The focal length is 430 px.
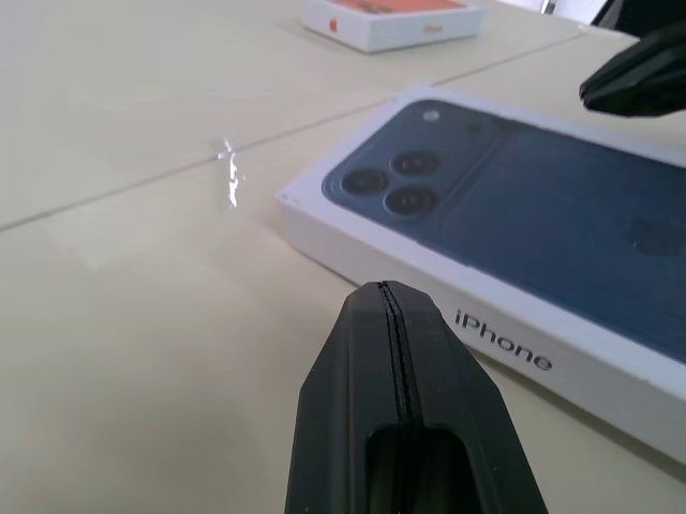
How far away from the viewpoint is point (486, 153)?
17.3cm

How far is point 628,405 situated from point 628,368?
13 millimetres

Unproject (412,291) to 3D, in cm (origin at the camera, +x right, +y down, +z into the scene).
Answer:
(1.4, 0.7, 8.5)

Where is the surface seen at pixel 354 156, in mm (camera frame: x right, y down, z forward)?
(4, -42, 174)

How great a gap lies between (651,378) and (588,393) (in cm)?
1.7

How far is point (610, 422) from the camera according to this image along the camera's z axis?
116 mm

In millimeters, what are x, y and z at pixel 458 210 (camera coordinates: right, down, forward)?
(40, -17, 147)

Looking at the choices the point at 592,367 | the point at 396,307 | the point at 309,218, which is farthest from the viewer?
the point at 309,218

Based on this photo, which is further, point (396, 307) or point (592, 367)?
point (592, 367)

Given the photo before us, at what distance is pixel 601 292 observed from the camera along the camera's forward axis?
0.119 m

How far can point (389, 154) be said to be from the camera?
0.175m

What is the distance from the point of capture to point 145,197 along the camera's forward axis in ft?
0.635

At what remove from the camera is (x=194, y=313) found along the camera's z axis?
0.472 ft

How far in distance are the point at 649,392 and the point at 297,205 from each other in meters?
0.119

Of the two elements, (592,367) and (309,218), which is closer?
(592,367)

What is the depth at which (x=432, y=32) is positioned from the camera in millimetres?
430

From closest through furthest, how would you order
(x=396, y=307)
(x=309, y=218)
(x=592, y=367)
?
(x=396, y=307) → (x=592, y=367) → (x=309, y=218)

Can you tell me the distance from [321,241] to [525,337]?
76mm

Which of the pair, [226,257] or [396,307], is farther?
[226,257]

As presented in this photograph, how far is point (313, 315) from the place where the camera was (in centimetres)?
14.6

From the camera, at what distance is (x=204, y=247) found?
17.0cm

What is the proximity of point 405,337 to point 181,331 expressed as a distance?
0.093 metres

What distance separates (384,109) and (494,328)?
4.91 inches
